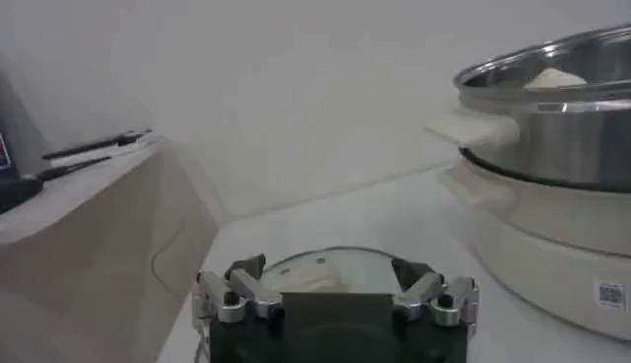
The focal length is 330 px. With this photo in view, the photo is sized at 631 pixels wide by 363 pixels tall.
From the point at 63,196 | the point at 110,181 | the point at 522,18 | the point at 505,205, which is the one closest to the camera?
the point at 505,205

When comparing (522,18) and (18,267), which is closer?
(522,18)

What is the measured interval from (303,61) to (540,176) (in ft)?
1.482

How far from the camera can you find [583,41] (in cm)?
39.3

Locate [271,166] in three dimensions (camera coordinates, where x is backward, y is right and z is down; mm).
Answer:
(-672, -86, -32)

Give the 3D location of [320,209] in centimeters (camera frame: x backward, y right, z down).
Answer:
(-65.2, 1.5, 5.5)

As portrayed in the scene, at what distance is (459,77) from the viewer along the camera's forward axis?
1.193 feet

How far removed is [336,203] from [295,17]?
35.3 centimetres

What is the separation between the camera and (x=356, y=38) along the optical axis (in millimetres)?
585

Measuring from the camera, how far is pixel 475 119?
28.1cm

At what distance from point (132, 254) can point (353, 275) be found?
544mm

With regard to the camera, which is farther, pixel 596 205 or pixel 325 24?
pixel 325 24

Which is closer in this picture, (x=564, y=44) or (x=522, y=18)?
(x=564, y=44)

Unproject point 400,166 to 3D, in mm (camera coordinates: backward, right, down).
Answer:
(-680, 183, -33)

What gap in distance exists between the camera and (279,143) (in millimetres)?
655

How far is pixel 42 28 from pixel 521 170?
75.6 cm

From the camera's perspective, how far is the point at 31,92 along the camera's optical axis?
60.0 centimetres

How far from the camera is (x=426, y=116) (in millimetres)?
642

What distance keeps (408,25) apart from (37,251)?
0.894 m

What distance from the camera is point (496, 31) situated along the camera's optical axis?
1.911 ft

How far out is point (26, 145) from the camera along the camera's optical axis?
0.630m

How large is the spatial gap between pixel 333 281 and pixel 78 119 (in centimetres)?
58.8

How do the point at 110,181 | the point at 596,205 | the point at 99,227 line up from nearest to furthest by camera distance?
the point at 596,205 → the point at 110,181 → the point at 99,227
